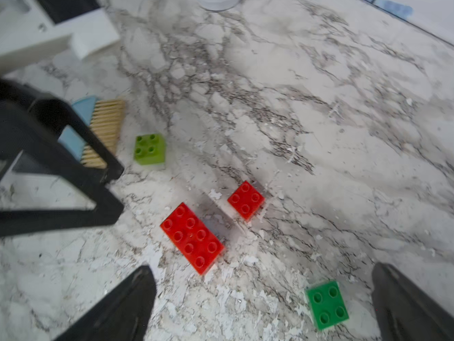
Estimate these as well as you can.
### Moving sideways at a steady speed, the green brick @ column 326, row 300 would exit the picture slowest by heading which way, left or right?
left

### Between the claim that the green brick @ column 326, row 300 is further left than the long red studded plastic brick @ column 187, row 232 and the claim that the long red studded plastic brick @ column 187, row 232 is further left than the green brick @ column 326, row 300, which is correct, the first claim or the second claim?
the second claim

### Suppose the image is mirrored top-to-bottom; is the green brick @ column 326, row 300 then positioned lower in it than the long red studded plastic brick @ column 187, row 232?
no

